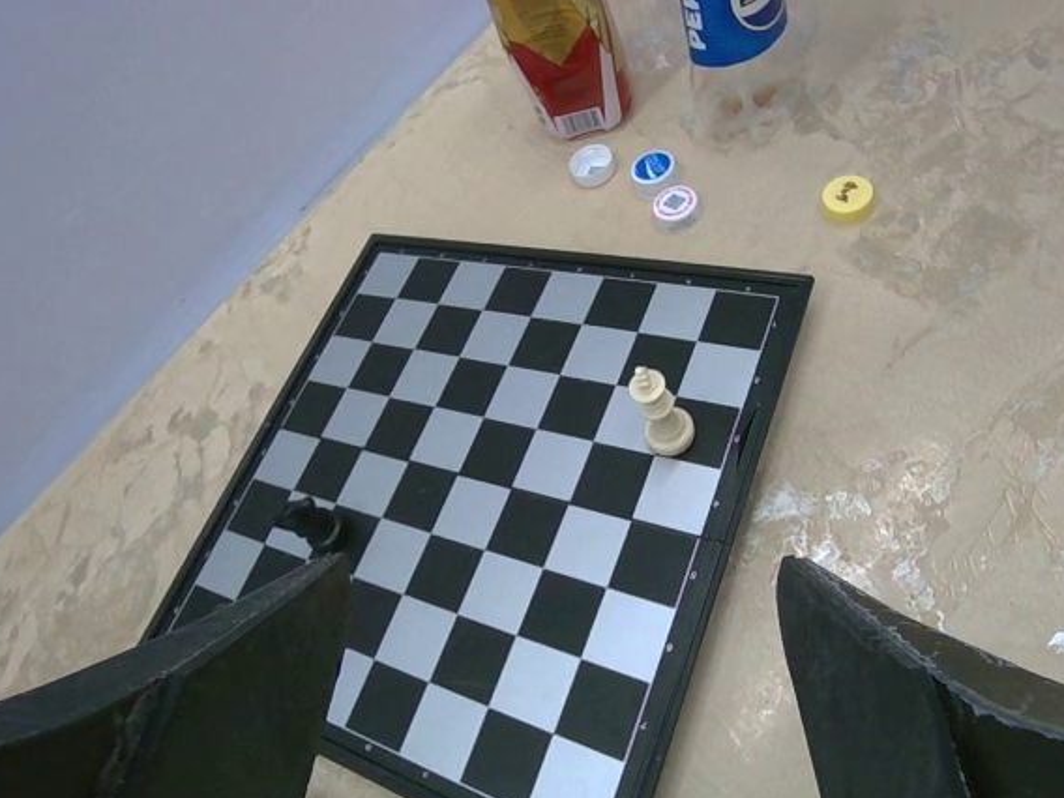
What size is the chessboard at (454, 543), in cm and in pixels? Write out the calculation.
Actual span: about 31.3 cm
Endpoints: (379, 782), (547, 253)
Span in the image = sqrt((547 - 379)^2 + (782 - 253)^2) = 555 px
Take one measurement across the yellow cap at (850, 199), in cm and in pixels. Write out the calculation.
Actual span: about 2.8 cm
Endpoints: (823, 199), (873, 199)
Span in the image = 873 - 823 = 50 px
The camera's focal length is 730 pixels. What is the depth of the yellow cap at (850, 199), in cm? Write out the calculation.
Distance = focal length * actual span / span in the image = 730 * 2.8 / 50 = 40.9 cm
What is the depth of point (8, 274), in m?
0.50
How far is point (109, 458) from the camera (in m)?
0.54
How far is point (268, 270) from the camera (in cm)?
57.9
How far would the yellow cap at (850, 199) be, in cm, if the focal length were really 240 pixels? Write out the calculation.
Distance = focal length * actual span / span in the image = 240 * 2.8 / 50 = 13.4 cm
